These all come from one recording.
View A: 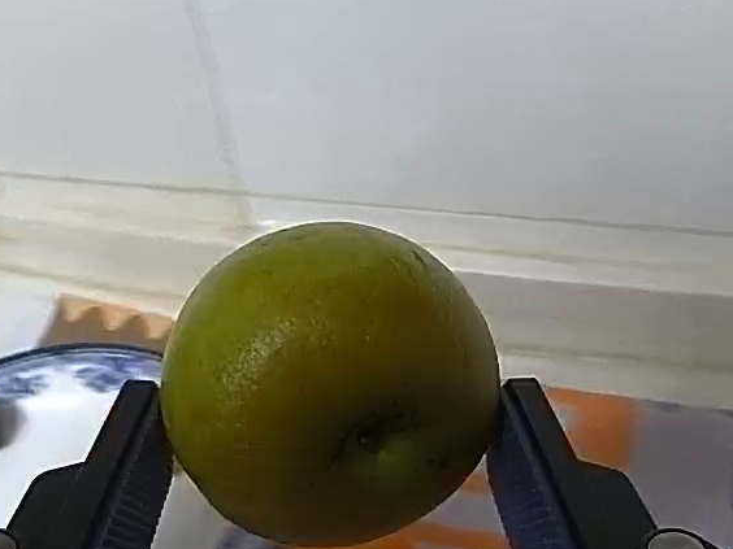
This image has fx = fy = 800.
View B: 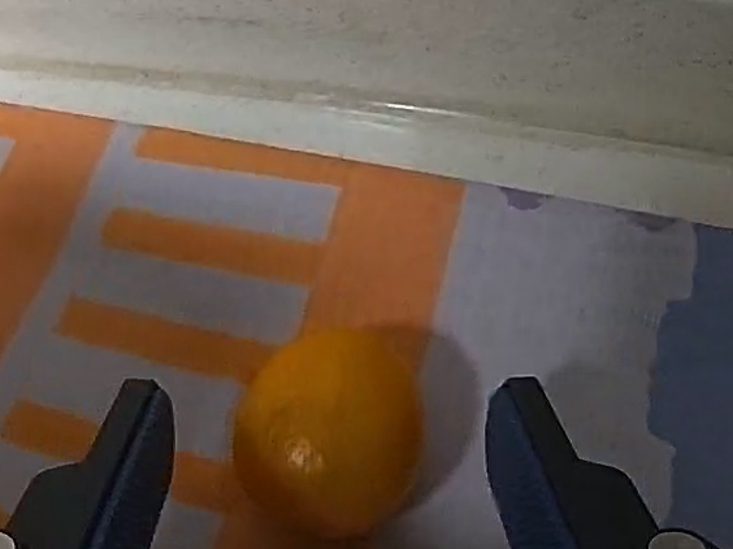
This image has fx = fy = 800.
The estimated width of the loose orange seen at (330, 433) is 3 cm.
